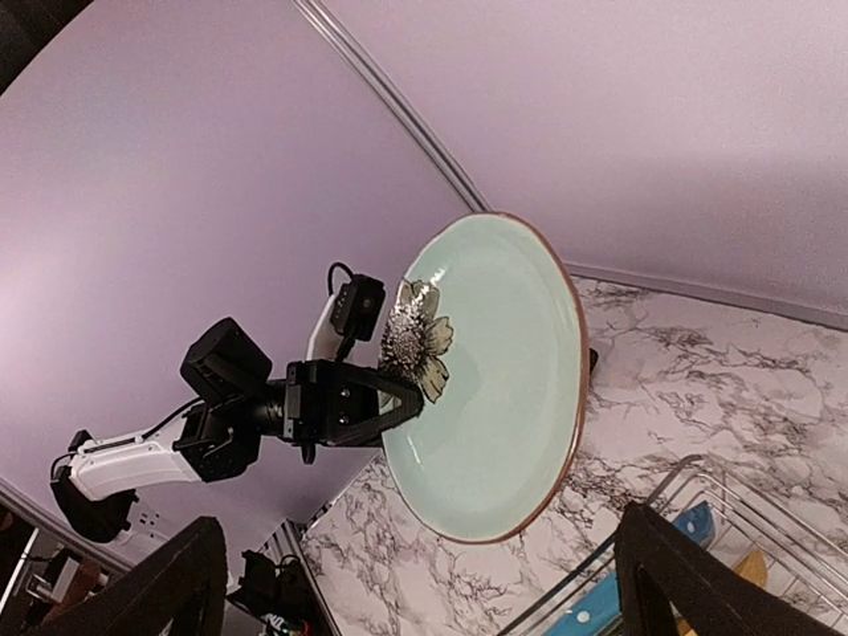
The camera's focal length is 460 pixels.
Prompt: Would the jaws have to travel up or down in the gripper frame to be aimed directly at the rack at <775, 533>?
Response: down

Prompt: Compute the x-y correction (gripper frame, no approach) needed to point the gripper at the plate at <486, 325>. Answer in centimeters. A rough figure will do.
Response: right by 4cm, down by 4cm

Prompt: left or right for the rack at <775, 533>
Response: right

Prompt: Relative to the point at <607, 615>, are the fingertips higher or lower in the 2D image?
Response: higher

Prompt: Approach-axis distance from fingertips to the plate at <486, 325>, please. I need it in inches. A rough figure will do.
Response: 7in

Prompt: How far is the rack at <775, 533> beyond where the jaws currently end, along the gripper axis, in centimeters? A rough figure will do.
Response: 12cm

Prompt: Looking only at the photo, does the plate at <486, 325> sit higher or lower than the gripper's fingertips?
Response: higher

